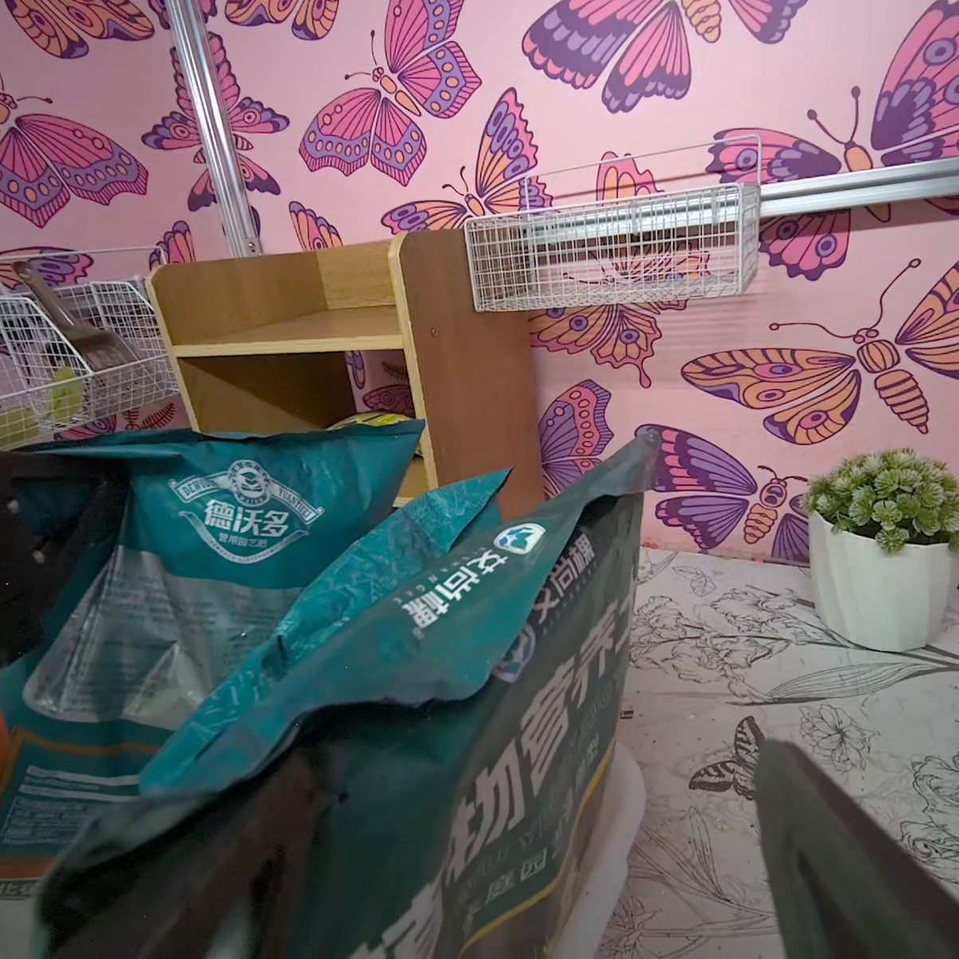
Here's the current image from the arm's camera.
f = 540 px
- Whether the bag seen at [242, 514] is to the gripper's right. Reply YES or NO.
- NO
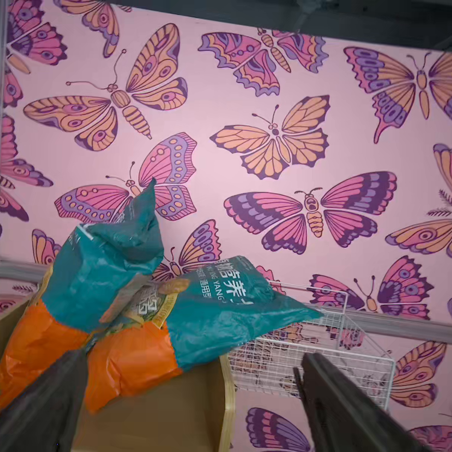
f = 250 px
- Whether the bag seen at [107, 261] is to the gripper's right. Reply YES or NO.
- NO
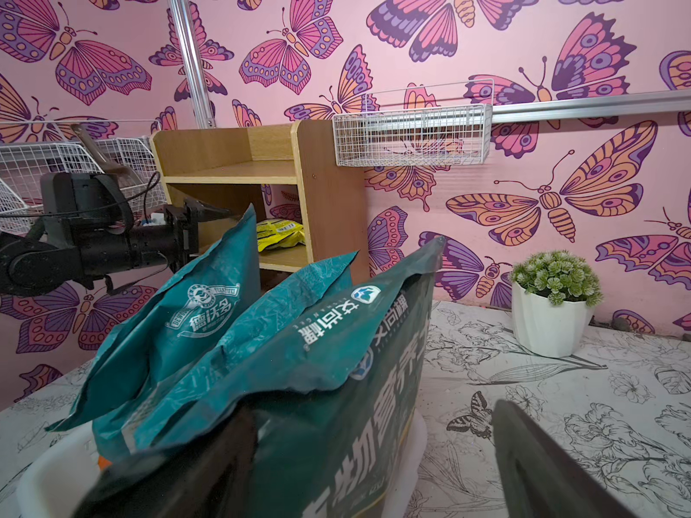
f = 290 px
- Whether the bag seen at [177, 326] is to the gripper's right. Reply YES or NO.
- NO
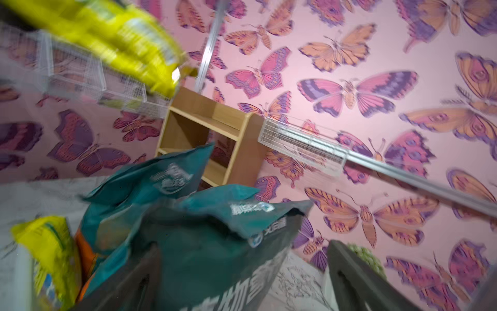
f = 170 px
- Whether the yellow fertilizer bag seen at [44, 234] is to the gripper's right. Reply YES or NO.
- NO
